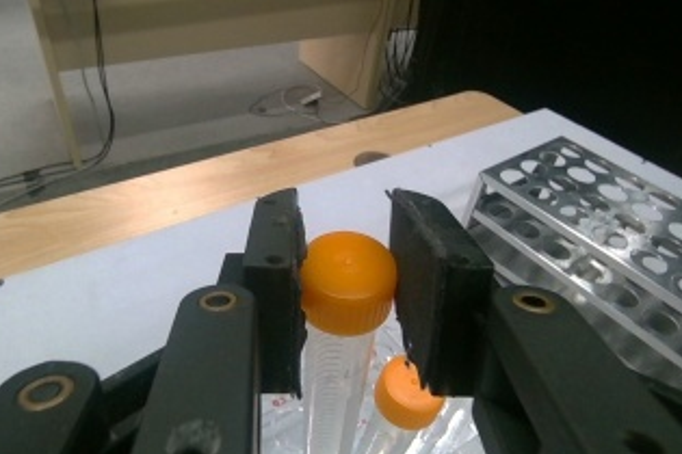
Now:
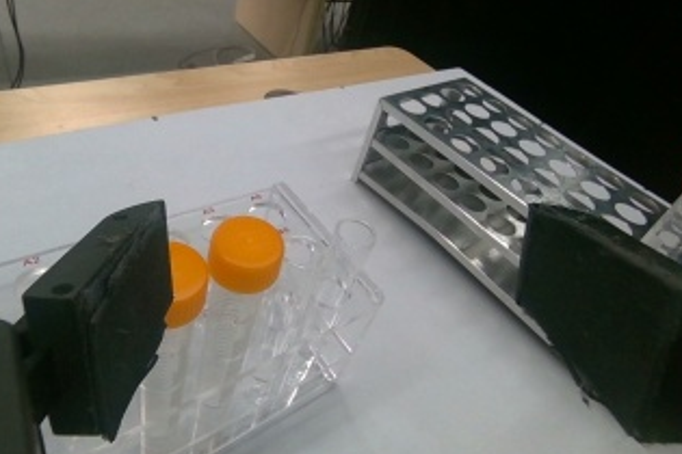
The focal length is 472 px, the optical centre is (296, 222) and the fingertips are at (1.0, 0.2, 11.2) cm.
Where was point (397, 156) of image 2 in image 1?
[499, 225]
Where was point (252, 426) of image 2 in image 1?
out of view
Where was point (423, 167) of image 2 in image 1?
[527, 236]
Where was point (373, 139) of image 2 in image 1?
[474, 209]
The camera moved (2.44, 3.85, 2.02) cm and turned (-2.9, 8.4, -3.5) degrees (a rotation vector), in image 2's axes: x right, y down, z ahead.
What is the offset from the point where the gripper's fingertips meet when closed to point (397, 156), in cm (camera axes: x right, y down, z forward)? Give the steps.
In image 1: (499, 225)
Lens distortion: small
Corrected for the turn = (499, 225) rotated by (2.9, -8.4, 3.5) degrees = (422, 211)
Disparity in y = 211 - 156 = 55 px
Pixels from centre = 211 - 222 = -11 px
Depth = (focal length × move down - pixels from centre × move ahead) / disparity = (472 × 3.85 - (-11) × 2.02) / 55 = (1817.2 - (-22.22)) / 55 = 1839.42 / 55 = 33.4 cm
Right of the camera = (x - centre x) × depth / focal length = (397 - 296) × 33.4 / 472 = 7.1 cm
Down from the camera = (y - centre y) × depth / focal length = (156 - 222) × 33.4 / 472 = -4.7 cm
From the fingertips = (right, down, depth) - fingertips = (7.1, -4.7, 33.4) - (1.0, 0.2, 11.2) = (6.1, -4.9, 22.2) cm
Between the fingers? no
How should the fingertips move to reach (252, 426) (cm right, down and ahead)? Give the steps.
In image 1: out of view, so can't triangulate
Estimated depth ≈ 21.5 cm
Right of the camera = (x - centre x) × depth / focal length = (252 - 296) × 21.5 / 472 = -2.0 cm
Down from the camera = (y - centre y) × depth / focal length = (426 - 222) × 21.5 / 472 = 9.3 cm
From the fingertips = (right, down, depth) - fingertips = (-2.0, 9.3, 21.5) - (1.0, 0.2, 11.2) = (-3.0, 9.1, 10.3) cm
Between the fingers? no
